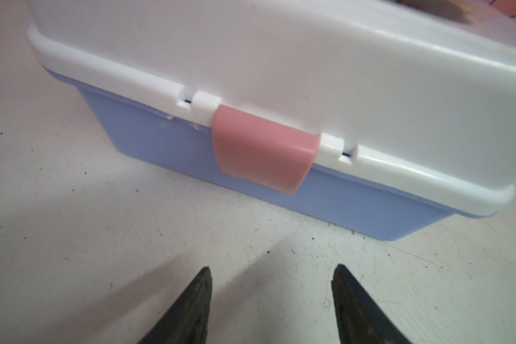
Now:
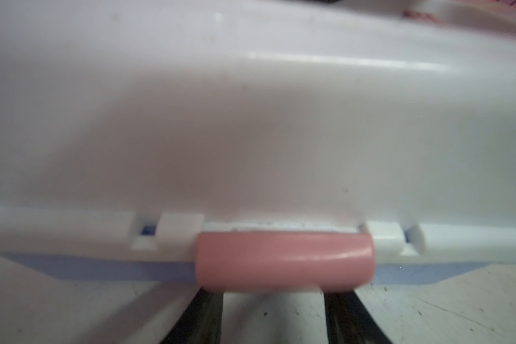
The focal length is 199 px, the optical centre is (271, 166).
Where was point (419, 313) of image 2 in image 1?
[388, 255]
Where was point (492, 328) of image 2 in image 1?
[442, 266]
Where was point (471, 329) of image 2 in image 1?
[426, 267]
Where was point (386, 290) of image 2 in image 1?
[364, 238]
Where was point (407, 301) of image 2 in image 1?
[380, 246]
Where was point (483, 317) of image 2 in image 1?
[436, 258]
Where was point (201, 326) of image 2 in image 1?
on the gripper
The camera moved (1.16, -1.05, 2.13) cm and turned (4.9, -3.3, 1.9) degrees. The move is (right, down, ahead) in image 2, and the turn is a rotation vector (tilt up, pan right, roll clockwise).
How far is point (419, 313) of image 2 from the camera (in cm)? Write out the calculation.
Match in image 1: (388, 255)
Lens distortion: small, but non-square pixels can throw off triangulation
Depth ~ 12.2 cm
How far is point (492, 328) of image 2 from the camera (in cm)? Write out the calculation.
Match in image 1: (442, 266)
Lens distortion: small, but non-square pixels can throw off triangulation
Depth ~ 12.1 cm
